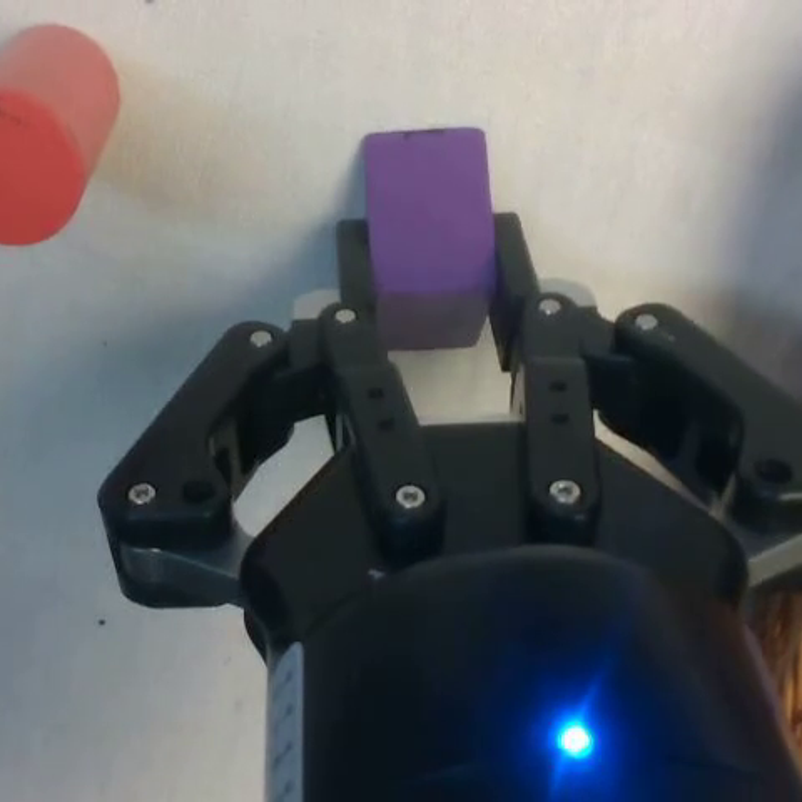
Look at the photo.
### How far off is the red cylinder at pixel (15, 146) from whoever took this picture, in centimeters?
The red cylinder at pixel (15, 146) sits about 18.0 centimeters away.

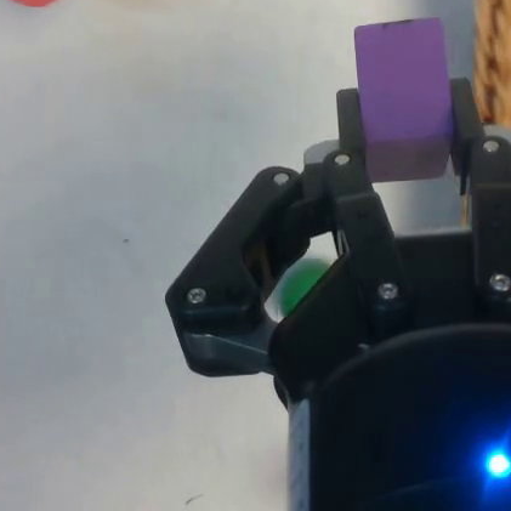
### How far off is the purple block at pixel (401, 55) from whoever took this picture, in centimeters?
The purple block at pixel (401, 55) sits about 20.7 centimeters away.

